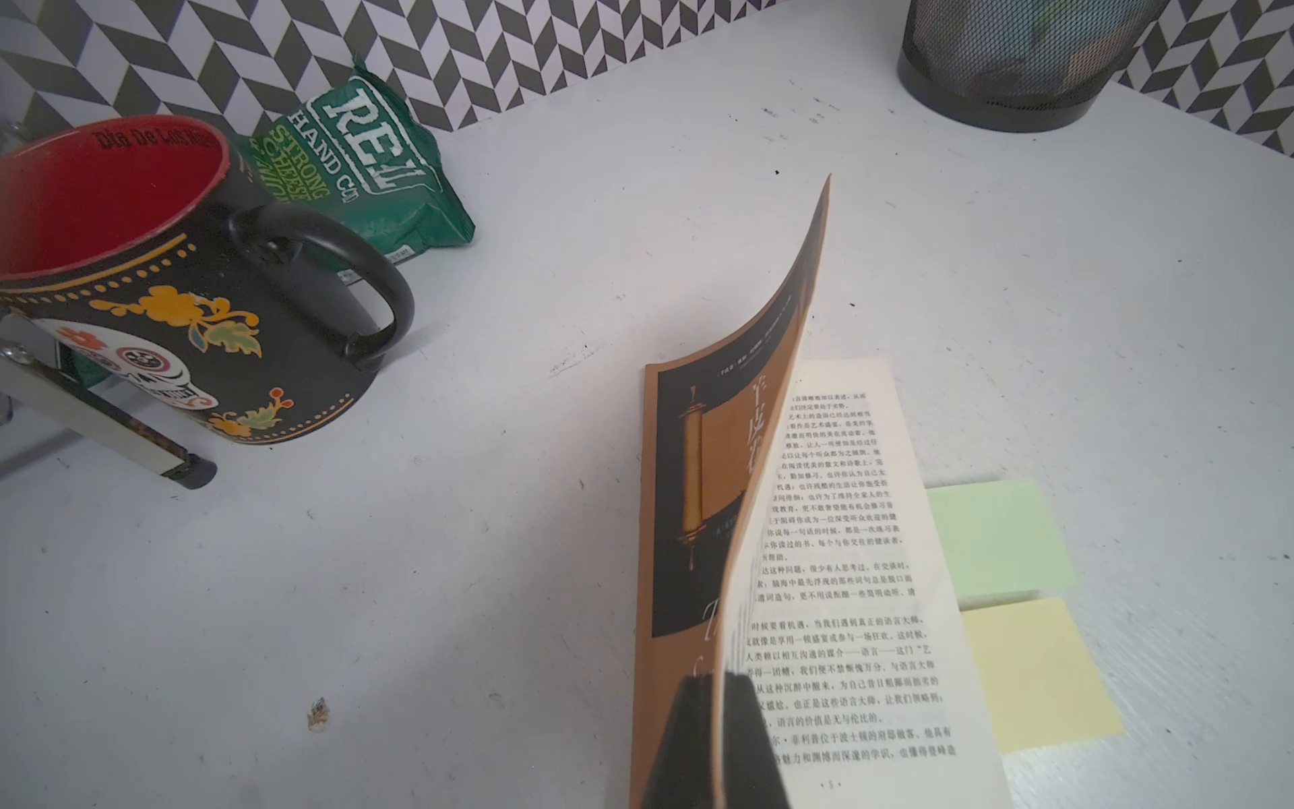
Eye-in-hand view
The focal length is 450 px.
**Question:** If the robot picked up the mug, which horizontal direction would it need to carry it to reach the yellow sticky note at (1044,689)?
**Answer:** right

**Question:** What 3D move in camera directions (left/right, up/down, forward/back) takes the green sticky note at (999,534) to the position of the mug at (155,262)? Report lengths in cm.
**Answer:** left 37.7, up 11.5, back 4.6

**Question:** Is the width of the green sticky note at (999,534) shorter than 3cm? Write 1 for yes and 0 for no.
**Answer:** 0

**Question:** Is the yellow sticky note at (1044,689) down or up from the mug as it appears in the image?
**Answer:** down

